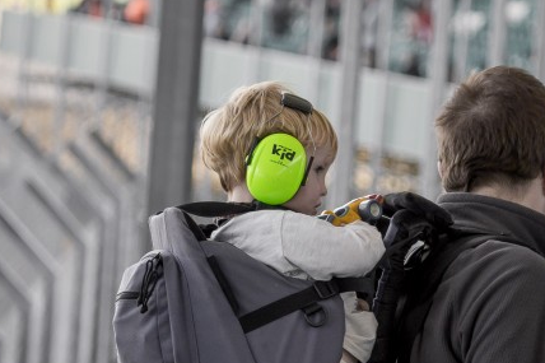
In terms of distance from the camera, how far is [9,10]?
33.1 m

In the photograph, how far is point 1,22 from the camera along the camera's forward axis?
3311 centimetres

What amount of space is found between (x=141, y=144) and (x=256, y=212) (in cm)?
1997

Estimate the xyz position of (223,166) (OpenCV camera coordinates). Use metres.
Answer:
(-0.07, -0.02, 4.03)

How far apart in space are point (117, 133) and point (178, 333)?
27.9 meters

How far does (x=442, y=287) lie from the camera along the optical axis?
12.3 feet

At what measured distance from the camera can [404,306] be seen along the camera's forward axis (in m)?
3.94

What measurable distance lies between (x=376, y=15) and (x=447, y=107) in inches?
1123

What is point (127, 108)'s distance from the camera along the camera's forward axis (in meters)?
31.7

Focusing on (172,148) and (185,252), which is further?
(172,148)

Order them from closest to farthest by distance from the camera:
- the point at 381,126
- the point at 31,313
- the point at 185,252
the point at 185,252
the point at 31,313
the point at 381,126

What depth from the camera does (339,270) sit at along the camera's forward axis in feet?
12.2

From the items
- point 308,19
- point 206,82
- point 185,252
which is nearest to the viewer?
point 185,252

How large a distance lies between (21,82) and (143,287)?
77.1ft

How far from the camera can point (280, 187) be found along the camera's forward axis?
3846 mm

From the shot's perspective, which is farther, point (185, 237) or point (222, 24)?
point (222, 24)

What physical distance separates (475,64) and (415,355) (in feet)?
107

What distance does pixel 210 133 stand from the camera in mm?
3970

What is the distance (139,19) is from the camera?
30.4m

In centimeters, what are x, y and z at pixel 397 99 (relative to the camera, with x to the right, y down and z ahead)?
(99, -64, 2288)

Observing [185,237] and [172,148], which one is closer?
[185,237]

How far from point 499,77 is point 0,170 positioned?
13931mm

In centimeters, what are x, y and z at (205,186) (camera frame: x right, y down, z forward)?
(-53, 4, 2299)
